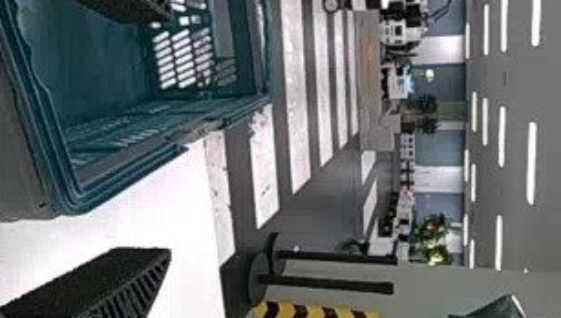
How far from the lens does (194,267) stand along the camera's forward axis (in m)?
0.60

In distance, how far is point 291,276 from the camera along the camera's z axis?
8.343 ft

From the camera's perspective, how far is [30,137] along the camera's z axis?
0.20 metres

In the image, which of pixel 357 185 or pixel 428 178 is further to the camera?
pixel 428 178

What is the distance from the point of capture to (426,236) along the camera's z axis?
10208 mm

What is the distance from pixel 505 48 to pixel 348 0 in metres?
4.82

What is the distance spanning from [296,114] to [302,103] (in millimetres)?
192

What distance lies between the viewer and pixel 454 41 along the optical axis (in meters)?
12.19

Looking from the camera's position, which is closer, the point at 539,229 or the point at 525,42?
the point at 539,229

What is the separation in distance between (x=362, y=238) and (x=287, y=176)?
13.921 feet

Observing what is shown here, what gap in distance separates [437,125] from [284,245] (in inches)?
436.44

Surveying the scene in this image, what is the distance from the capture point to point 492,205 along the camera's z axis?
8.68 meters

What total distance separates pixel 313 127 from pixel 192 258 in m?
3.38

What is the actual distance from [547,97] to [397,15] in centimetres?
432.3

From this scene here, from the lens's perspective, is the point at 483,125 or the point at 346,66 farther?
the point at 483,125

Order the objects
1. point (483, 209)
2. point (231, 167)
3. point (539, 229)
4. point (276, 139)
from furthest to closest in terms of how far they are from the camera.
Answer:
point (483, 209) → point (539, 229) → point (276, 139) → point (231, 167)

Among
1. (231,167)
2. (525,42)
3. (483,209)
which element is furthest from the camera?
(483,209)

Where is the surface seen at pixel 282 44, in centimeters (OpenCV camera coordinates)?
(1.8, -88.8, 304.0)

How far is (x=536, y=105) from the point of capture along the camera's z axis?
5.37 metres

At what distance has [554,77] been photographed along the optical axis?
4597mm

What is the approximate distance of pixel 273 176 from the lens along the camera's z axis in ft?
9.62

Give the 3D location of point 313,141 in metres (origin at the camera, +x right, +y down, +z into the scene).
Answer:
(0.332, -0.175, 3.922)

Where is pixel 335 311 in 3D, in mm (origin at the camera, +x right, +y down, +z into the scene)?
(342, 938, 2470)
